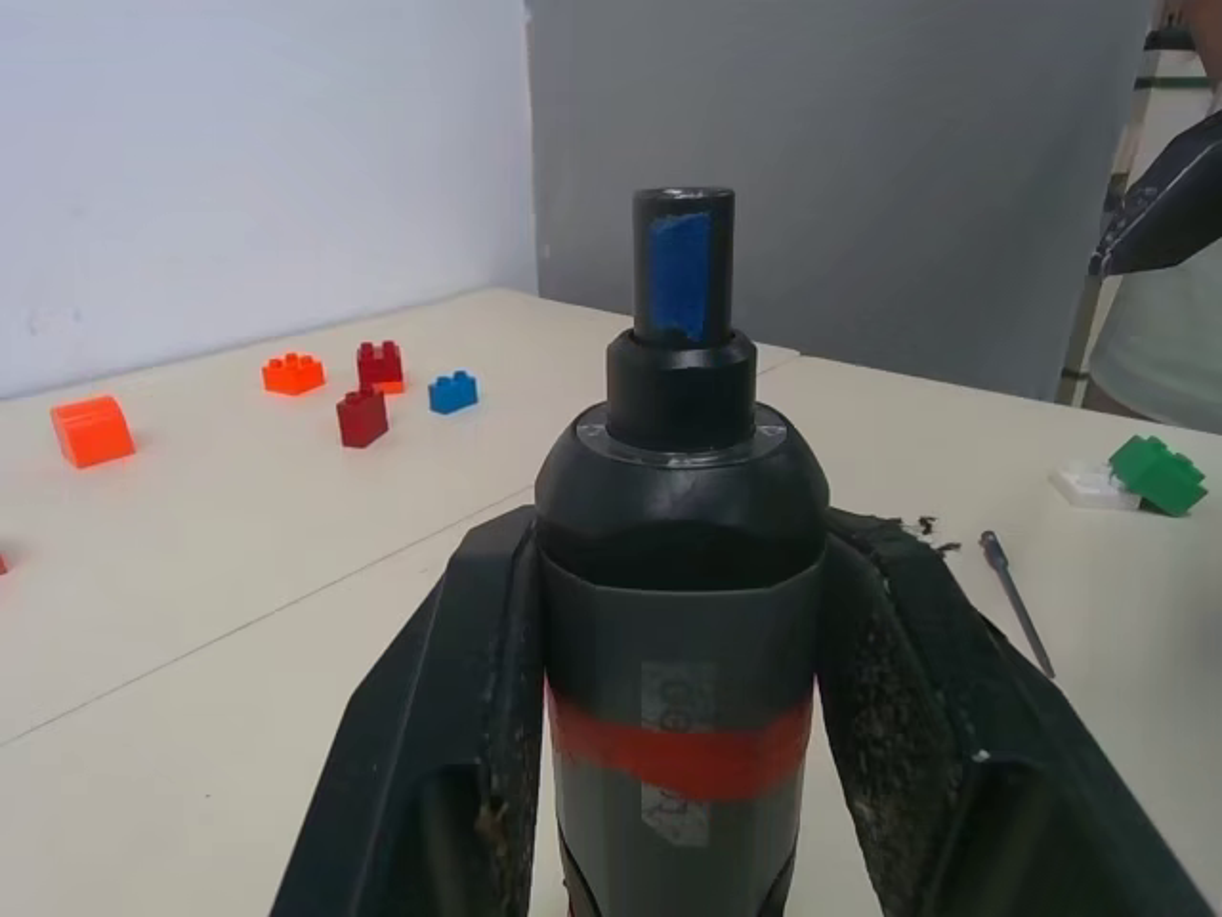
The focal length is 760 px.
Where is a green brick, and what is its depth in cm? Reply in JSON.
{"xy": [1156, 472], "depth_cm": 36.9}
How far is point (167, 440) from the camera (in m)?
0.473
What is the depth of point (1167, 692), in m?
0.264
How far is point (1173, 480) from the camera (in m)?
0.368
